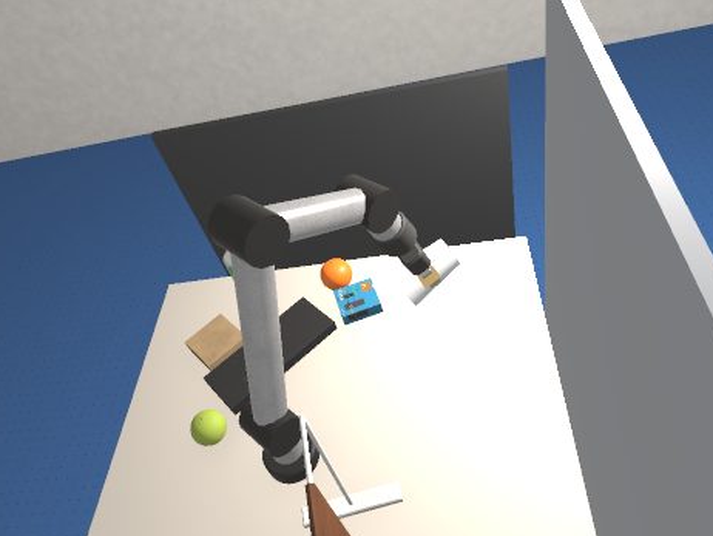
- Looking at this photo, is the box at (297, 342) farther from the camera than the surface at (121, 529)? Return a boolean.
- True
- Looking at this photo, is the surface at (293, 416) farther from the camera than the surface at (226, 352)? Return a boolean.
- False
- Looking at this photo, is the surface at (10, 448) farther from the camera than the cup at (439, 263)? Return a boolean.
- True
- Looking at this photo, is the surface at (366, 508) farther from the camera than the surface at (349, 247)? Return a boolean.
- False
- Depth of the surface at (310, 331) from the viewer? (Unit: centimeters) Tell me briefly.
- Roughly 118.1 centimetres.
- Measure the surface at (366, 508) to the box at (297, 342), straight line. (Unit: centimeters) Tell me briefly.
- About 35.7 centimetres, straight-line.
